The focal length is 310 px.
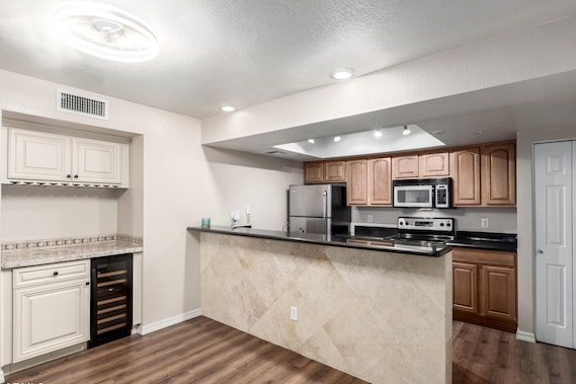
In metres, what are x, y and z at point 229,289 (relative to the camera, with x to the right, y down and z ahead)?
(-0.66, 1.10, 3.59)

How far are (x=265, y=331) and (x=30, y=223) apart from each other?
2572 mm

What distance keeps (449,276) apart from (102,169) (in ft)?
11.4

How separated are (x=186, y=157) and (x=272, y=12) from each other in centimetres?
248

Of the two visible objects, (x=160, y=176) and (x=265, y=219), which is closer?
(x=160, y=176)

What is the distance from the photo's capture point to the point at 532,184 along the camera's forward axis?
316 cm

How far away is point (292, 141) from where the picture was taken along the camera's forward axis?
3.74 m

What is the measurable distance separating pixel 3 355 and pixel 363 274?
294 centimetres

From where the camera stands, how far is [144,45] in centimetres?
206

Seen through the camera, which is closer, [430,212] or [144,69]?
[144,69]

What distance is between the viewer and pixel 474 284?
3.55 meters

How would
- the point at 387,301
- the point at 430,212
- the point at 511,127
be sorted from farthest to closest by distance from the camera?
the point at 430,212 → the point at 511,127 → the point at 387,301

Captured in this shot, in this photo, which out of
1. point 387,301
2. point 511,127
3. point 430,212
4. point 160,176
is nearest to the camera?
point 387,301

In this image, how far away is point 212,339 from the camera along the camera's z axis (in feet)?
10.7

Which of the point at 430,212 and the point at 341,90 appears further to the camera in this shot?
the point at 430,212

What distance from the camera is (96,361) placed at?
2.84 meters

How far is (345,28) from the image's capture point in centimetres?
184

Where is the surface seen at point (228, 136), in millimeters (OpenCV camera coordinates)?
(-685, -645, 3655)

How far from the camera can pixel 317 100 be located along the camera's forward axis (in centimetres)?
277

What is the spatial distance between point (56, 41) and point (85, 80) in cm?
72

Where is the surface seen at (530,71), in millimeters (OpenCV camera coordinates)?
(1396, -692, 1766)

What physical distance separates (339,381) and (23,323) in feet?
8.68

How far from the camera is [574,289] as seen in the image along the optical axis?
9.69ft
